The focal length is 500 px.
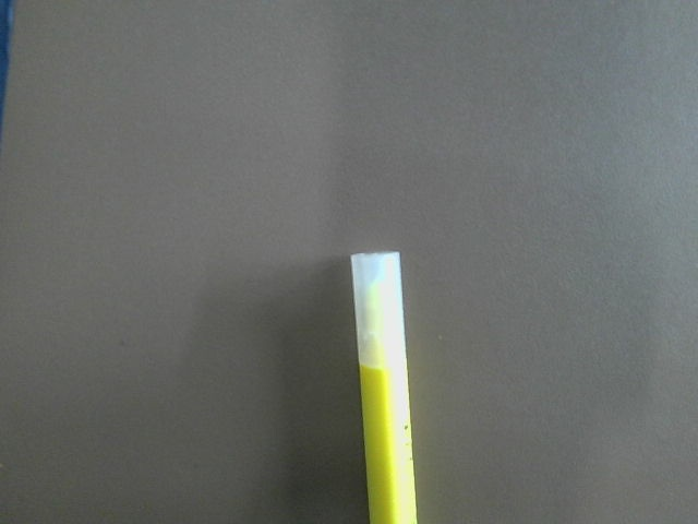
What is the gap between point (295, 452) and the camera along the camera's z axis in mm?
172

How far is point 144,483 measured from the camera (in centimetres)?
17.2

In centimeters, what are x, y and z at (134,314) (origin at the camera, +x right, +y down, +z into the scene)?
(-7.2, 1.8, 16.8)

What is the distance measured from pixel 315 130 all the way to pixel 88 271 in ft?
0.289

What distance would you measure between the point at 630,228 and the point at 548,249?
0.029m

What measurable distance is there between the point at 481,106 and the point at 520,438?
0.113 metres

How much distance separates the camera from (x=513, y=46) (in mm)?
165

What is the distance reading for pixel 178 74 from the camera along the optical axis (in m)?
0.163

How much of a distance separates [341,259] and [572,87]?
0.095 m

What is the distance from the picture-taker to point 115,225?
0.544 feet

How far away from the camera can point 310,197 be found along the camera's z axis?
16.7 centimetres

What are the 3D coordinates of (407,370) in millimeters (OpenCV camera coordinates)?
(19, 37, 170)

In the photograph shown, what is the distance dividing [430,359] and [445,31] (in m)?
0.108

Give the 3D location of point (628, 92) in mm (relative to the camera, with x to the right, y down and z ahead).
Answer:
(92, -56, 167)

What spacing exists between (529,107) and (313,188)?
76 mm

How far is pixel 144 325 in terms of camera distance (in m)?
0.168

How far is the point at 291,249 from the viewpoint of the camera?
16.8 centimetres

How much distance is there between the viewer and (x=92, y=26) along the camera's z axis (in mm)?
161
